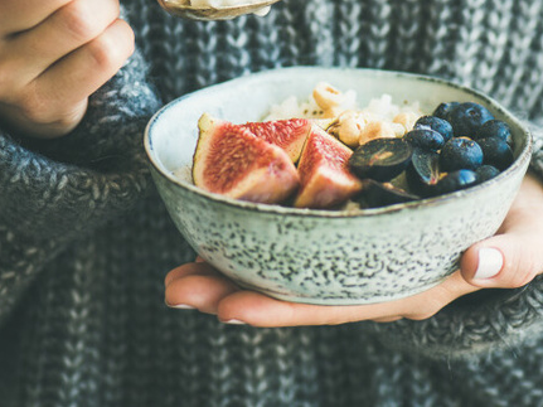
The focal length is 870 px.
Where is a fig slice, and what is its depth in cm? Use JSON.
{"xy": [241, 164], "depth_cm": 33.3}
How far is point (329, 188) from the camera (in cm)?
32.0
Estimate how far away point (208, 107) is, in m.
0.39
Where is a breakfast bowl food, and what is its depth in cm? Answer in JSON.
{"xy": [299, 218], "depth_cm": 29.6}
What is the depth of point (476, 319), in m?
0.39
